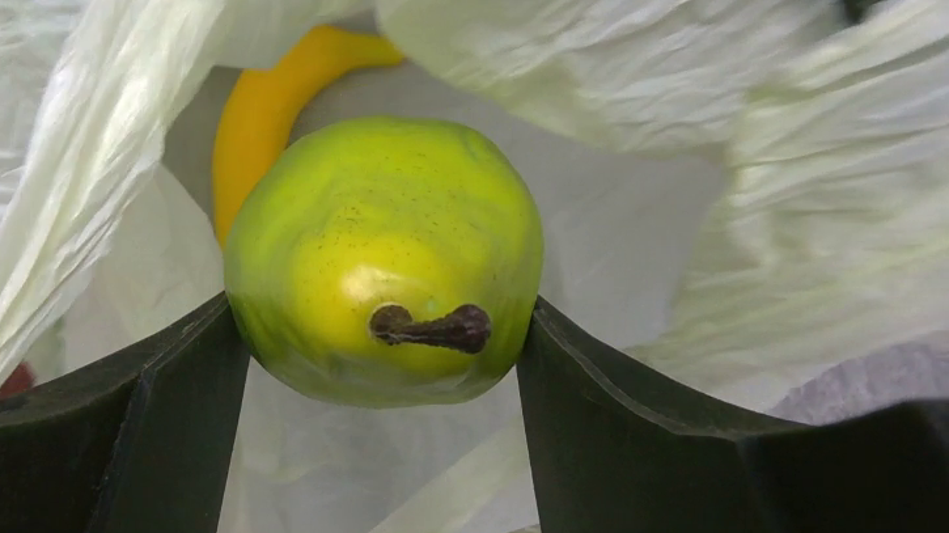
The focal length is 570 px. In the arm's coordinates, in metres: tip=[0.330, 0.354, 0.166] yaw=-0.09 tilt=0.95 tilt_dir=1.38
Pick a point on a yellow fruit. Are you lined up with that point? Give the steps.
Yellow fruit: pixel (388, 238)
Spot straight below the gripper: (382, 304)
Gap right in the picture ≈ -0.003 m
Gap up in the picture ≈ 0.014 m
Picture right, in the arm's axes = (cos(yaw), sin(yaw)) = (cos(-0.09), sin(-0.09)) = (0.996, -0.090)
Picture up, in the arm's axes = (-sin(yaw), cos(yaw)) = (0.090, 0.996)
Move = gap right × picture right + gap up × picture up = -0.003 × (0.996, -0.090) + 0.014 × (0.090, 0.996) = (-0.002, 0.014) m
Goal = tip + move = (0.330, 0.354) + (-0.002, 0.014) = (0.328, 0.368) m
Distance to move = √((-0.002)² + 0.014²) = 0.014 m
Lined up (within 0.02 m)? 0.014 < 0.02, so yes
